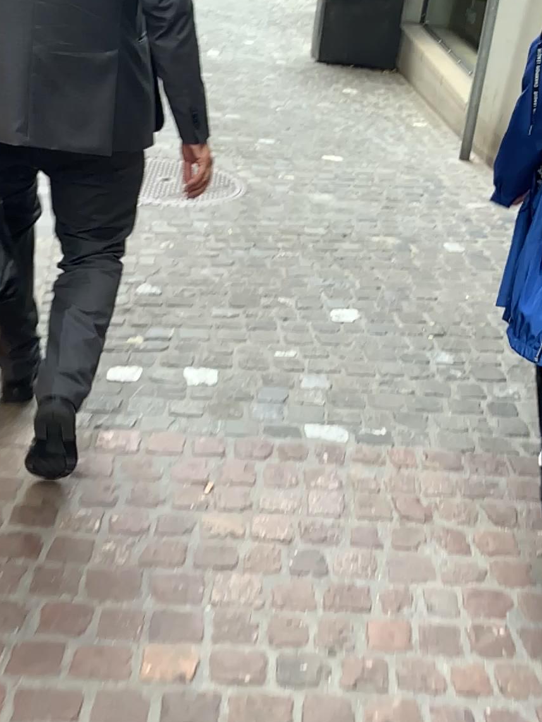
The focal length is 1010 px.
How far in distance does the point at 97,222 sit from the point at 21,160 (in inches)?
8.9

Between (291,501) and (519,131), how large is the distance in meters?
0.98

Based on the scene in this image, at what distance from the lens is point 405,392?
2.88 metres

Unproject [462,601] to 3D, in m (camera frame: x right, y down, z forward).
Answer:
(0.39, 0.49, 2.07)

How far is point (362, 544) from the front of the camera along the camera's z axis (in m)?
2.23

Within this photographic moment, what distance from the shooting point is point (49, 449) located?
7.16ft

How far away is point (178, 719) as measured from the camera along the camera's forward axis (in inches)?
68.1

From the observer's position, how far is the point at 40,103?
204 centimetres

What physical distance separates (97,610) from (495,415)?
1316 mm

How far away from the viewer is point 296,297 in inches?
135

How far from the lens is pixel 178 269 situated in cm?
357

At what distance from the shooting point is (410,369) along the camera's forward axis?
9.88 feet

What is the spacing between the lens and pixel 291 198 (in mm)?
4390

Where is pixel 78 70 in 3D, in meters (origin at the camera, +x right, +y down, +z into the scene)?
(-0.39, -0.59, 2.03)

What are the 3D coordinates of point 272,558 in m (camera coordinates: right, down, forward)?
(0.00, 0.42, 2.16)
